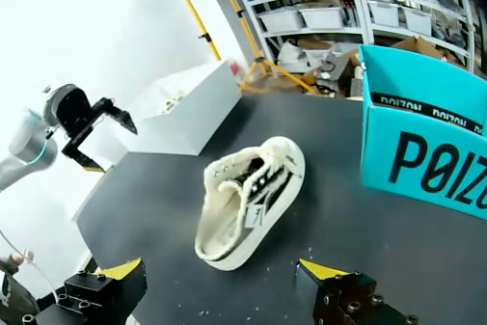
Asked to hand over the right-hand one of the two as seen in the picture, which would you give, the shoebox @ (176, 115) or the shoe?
The shoe.
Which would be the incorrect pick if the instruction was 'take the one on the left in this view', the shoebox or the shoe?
The shoe.
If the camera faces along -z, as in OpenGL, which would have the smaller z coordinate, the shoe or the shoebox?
The shoebox.
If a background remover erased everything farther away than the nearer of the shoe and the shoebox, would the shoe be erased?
No.
